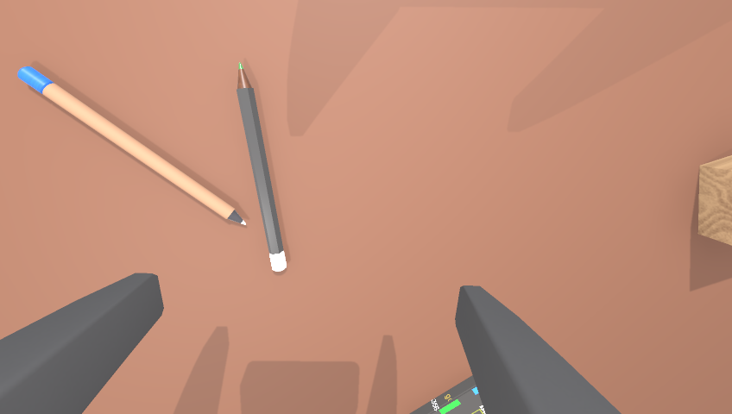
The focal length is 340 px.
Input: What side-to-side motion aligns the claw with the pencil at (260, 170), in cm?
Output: 4.0 cm to the left to line up with the pencil at (260, 170).
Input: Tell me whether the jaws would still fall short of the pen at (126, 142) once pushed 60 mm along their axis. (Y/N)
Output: Y.
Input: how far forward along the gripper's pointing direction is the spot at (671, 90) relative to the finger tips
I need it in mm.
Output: Roughly 127 mm.
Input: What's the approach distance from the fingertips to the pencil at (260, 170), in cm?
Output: I'd say 8.9 cm.
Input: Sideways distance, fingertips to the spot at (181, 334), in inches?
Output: About 4.0 in to the left, I think.
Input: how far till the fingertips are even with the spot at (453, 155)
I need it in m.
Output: Roughly 0.110 m.
